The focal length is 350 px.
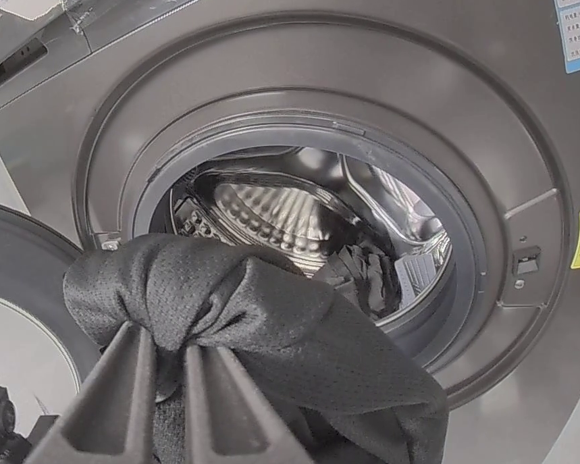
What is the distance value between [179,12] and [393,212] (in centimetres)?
49.3

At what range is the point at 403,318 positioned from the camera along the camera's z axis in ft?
1.397

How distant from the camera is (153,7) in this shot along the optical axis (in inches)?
7.53

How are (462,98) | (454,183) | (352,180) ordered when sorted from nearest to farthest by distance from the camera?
(462,98), (454,183), (352,180)

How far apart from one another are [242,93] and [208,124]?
0.126 feet

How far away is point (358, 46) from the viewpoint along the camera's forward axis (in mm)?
202

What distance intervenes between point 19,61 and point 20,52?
0.042ft

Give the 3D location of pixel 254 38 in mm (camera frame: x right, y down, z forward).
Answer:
(-17, -122, 205)

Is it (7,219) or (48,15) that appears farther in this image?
(7,219)

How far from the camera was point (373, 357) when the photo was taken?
106 millimetres

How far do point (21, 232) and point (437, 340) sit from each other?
0.404 meters

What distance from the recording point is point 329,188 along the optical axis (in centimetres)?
59.1

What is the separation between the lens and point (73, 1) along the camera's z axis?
184 millimetres

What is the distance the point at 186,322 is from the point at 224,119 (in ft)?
0.653

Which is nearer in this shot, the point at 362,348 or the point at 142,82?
the point at 362,348

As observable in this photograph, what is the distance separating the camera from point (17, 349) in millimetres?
293

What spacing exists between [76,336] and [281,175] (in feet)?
1.312

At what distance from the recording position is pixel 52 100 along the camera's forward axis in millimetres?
252

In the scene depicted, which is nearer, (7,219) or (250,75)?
(250,75)

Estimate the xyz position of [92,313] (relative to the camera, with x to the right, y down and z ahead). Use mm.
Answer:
(-54, 26, 91)

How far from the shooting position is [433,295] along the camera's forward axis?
39.0 centimetres

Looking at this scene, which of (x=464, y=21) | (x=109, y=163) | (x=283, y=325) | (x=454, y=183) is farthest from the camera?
(x=109, y=163)

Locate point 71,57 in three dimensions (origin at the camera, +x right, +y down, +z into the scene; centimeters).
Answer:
(-17.2, -13.9, 22.1)
